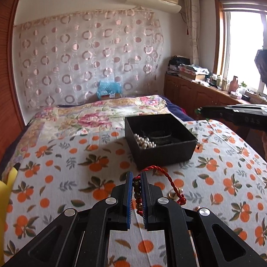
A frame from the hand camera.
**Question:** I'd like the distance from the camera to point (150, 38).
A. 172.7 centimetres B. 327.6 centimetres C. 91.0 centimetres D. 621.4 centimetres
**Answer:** A.

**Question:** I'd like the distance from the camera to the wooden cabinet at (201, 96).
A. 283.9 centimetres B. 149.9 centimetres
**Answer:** B.

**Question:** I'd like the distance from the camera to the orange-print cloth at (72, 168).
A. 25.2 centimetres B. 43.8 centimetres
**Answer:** A.

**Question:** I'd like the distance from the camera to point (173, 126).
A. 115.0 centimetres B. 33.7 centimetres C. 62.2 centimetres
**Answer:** B.

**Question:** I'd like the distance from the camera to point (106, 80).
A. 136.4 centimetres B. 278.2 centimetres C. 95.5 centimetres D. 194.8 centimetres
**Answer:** D.

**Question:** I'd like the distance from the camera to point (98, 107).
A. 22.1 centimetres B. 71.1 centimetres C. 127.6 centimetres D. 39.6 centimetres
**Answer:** C.

